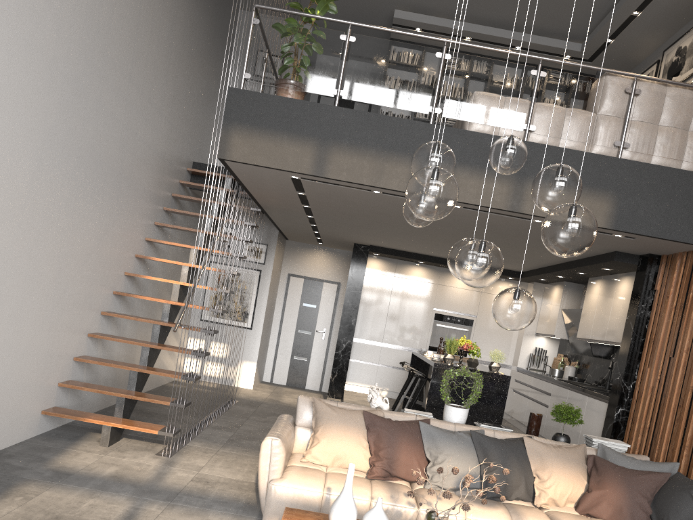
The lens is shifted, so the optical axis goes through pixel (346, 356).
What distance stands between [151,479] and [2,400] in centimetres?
130

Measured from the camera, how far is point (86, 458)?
190 inches

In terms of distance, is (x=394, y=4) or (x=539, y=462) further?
(x=394, y=4)

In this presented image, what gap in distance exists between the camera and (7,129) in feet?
13.3

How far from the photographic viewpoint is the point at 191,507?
4.18 meters

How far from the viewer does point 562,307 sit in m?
8.72

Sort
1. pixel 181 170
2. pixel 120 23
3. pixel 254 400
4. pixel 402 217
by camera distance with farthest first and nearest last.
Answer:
pixel 254 400 → pixel 181 170 → pixel 402 217 → pixel 120 23

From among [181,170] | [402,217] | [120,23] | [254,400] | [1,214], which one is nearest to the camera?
[1,214]

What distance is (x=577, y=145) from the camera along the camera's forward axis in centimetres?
516

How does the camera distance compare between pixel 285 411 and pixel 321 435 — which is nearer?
pixel 321 435

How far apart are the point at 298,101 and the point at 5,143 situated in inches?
89.6

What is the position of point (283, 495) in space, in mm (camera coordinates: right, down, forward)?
(-423, 928, 3961)

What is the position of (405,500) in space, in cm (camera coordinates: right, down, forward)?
(40, 98, 402)

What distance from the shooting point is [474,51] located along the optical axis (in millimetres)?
8965

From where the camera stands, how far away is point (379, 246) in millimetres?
9279

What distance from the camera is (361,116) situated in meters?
5.04

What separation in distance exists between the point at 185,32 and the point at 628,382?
6445mm

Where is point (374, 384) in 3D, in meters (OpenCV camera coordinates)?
(0.47, 0.47, 9.98)

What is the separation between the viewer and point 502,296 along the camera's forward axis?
3185mm

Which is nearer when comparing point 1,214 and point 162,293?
point 1,214

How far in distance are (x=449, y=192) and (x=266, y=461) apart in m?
2.27

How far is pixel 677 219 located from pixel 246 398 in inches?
239

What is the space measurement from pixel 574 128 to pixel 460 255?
3028mm
